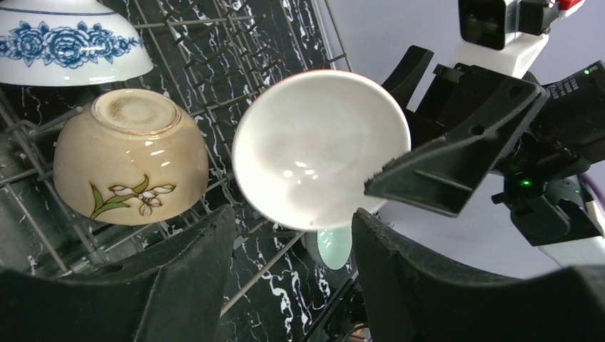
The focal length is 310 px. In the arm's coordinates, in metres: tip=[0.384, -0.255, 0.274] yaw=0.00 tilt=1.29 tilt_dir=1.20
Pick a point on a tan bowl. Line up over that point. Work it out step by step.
Tan bowl: at (131, 167)
Where the gripper would land: (154, 222)
Error right in the image ≈ -0.028 m
Error up in the image ≈ 0.034 m
Image right, in the arm's axes = (cos(yaw), sin(yaw)) = (cos(0.00), sin(0.00)) = (1.000, 0.000)
Image up, in the arm's axes = (-sin(yaw), cos(yaw)) = (0.000, 1.000)
Move = error right × image right + error up × image up = -0.028 × (1.000, 0.000) + 0.034 × (0.000, 1.000) = (-0.028, 0.034) m
New position = tip + move = (0.384, -0.255) + (-0.028, 0.034) = (0.356, -0.221) m
Distance to move = √((-0.028)² + 0.034²) = 0.044 m
Lined up already (within 0.02 m)? 0.044 ≥ 0.02, so no
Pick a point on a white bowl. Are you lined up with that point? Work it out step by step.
White bowl: at (322, 132)
Where the gripper would land: (154, 222)
Error right in the image ≈ 0.058 m
Error up in the image ≈ 0.063 m
Image right, in the arm's axes = (cos(yaw), sin(yaw)) = (cos(0.00), sin(0.00)) = (1.000, 0.000)
Image up, in the arm's axes = (-sin(yaw), cos(yaw)) = (0.000, 1.000)
Move = error right × image right + error up × image up = 0.058 × (1.000, 0.000) + 0.063 × (0.000, 1.000) = (0.058, 0.063) m
New position = tip + move = (0.384, -0.255) + (0.058, 0.063) = (0.442, -0.192) m
Distance to move = √(0.058² + 0.063²) = 0.086 m
Lined up (within 0.02 m)? 0.086 ≥ 0.02, so no
